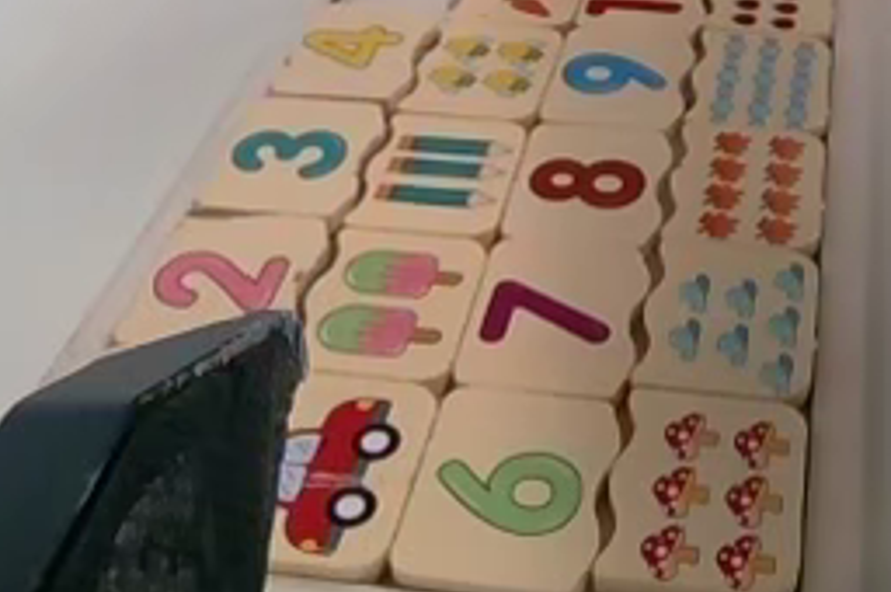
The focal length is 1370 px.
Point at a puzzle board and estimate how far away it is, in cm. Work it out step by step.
Position in the image: (562, 228)
Edge pixels: (93, 308), (862, 331)
Span in pixels = √((862 − 93)² + (331 − 308)²) = 769 px
Real span ≈ 13.0 cm
Distance = focal length × real span / span in pixels = 1370 × 13.0 / 769 = 23.2 cm
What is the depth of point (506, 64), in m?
0.29
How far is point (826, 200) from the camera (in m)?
0.26
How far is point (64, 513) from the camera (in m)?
0.07
